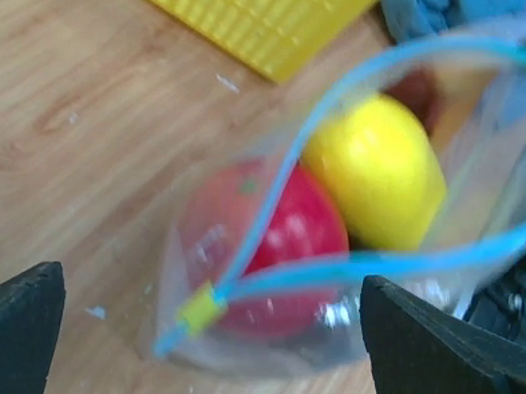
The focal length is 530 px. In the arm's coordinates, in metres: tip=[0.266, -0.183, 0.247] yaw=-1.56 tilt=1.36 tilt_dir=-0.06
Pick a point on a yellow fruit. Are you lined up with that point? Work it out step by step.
Yellow fruit: pixel (371, 154)
Where the gripper would land if it went straight down: (92, 389)
Error right in the picture ≈ 0.084 m
Error up in the picture ≈ 0.080 m
Picture right, in the arm's axes = (cos(yaw), sin(yaw)) = (cos(-1.56), sin(-1.56)) = (0.011, -1.000)
Picture up, in the arm's axes = (-sin(yaw), cos(yaw)) = (1.000, 0.011)
Move = error right · picture right + error up · picture up = 0.084 · (0.011, -1.000) + 0.080 · (1.000, 0.011) = (0.081, -0.083) m
Target = tip + move = (0.266, -0.183) + (0.081, -0.083) = (0.347, -0.266) m
Distance to move = √(0.081² + (-0.083)²) = 0.116 m
Lined up (within 0.02 m)? 0.116 ≥ 0.02, so no
